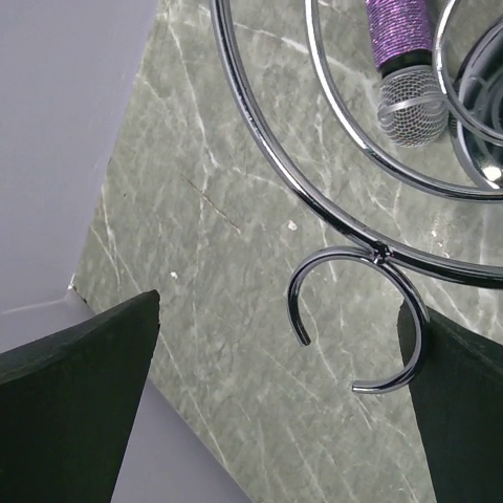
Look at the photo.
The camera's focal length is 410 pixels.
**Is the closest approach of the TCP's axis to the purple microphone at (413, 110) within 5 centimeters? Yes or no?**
No.

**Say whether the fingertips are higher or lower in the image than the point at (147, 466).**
Higher.

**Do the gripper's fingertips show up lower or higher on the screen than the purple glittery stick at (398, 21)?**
Lower.

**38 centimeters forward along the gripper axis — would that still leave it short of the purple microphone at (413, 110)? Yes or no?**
No.

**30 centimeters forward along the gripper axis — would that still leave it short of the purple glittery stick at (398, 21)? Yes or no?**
No.

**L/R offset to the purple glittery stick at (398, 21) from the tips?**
7.5 centimeters to the right.

